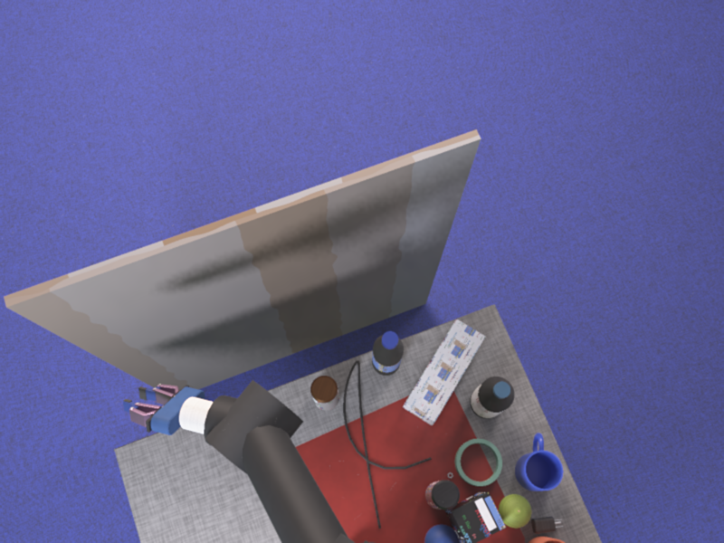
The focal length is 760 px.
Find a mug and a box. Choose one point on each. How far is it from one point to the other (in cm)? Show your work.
Mug: pixel (538, 468), depth ≈ 153.6 cm
Box: pixel (443, 372), depth ≈ 152.9 cm
Difference across the image ≈ 27.4 cm
Depth difference = 153.6 − 152.9 = 0.7 cm
Straight-line distance = √(difference across the image² + depth difference²) = √(27.4² + 0.7²) = 27.4 cm
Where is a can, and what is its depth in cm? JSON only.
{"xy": [325, 393], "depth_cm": 144.9}
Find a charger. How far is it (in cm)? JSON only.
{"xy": [544, 524], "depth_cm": 147.9}
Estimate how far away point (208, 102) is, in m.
2.727
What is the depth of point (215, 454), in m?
1.546
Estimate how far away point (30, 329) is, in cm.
248.5
